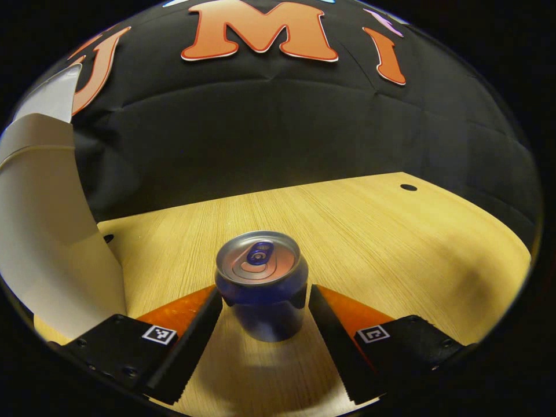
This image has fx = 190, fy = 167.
Depth ordering question: pixel (282, 202) in front of pixel (275, 331) relative to the camera?
No.
Pixel (352, 93) to pixel (277, 249), how far in centimeters? Just the number.
49.3
Could you estimate how far pixel (352, 93) is from the camera in centimeters? Just the number.
37.3
Pixel (129, 202): more than 20 cm from the lens or not?
Yes.
Which is nearer to us in this shot, pixel (192, 169) or pixel (277, 249)?
pixel (277, 249)
How far from pixel (282, 202) is pixel (275, 331) in centimeters? Just the number.
35.5
Tell me the distance from the viewpoint to pixel (278, 260). [centimeters] Just the number.
11.6
